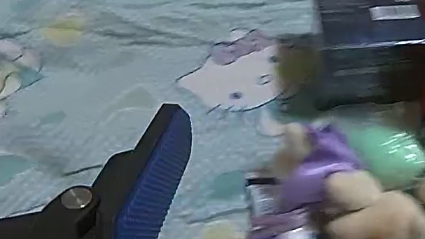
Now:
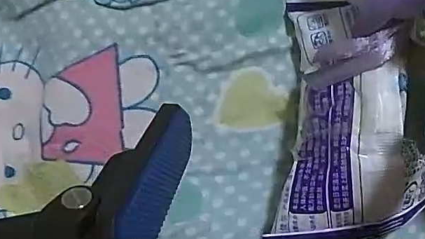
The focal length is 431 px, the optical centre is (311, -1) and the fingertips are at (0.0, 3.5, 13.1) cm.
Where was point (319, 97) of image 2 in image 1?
out of view
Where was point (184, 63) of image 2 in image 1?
[178, 216]
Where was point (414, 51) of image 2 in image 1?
[322, 218]
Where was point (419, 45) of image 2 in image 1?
[325, 215]
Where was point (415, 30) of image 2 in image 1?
[322, 207]
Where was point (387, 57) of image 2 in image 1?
[301, 223]
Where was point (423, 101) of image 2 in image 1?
out of view
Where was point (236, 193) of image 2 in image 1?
out of view
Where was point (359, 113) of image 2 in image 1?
out of view
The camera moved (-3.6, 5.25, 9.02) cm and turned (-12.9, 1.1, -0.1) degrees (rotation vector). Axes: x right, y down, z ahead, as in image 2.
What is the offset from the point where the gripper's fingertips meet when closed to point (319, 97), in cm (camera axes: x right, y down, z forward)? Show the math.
Same point in image 1: out of view, so can't triangulate
Depth by eye ≈ 14.5 cm
Right of the camera = (x - centre x) × depth / focal length = (319 - 311) × 14.5 / 431 = 0.3 cm
Down from the camera = (y - centre y) × depth / focal length = (97 - (-1)) × 14.5 / 431 = 3.3 cm
From the fingertips = (right, down, depth) - fingertips = (0.3, 3.3, 14.5) - (0.0, 3.5, 13.1) = (0.3, -0.2, 1.4) cm
Would the fingertips close on that exact spot? maybe
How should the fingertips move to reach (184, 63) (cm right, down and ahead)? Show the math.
Same point in image 1: (178, 216)
Lens distortion: too large to triangulate
Depth by eye ≈ 16.1 cm
Right of the camera ≈ -4.9 cm
Down from the camera ≈ 2.5 cm
From the fingertips = (right, down, depth) - fingertips = (-4.9, 2.5, 16.1) - (0.0, 3.5, 13.1) = (-4.9, -1.0, 3.0) cm
Would the fingertips close on that exact spot? no
